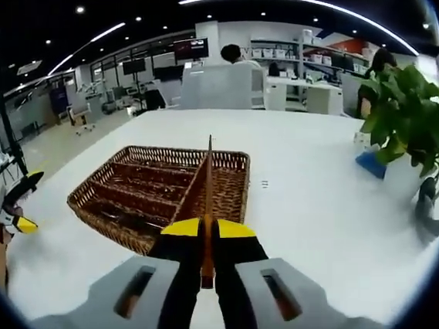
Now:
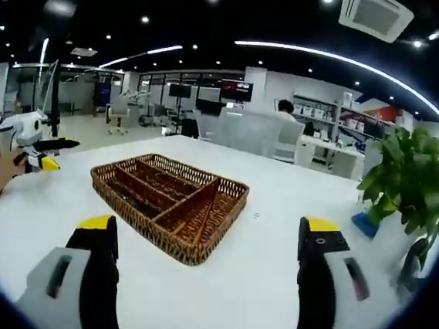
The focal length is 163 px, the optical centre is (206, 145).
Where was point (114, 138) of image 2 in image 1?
[84, 138]
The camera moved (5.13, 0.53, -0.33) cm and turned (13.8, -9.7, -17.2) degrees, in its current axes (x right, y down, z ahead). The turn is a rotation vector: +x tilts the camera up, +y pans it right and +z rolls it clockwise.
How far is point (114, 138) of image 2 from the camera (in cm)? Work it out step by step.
Same point in image 1: (84, 138)
Lens distortion: too large to triangulate
Estimated depth ≈ 333.4 cm
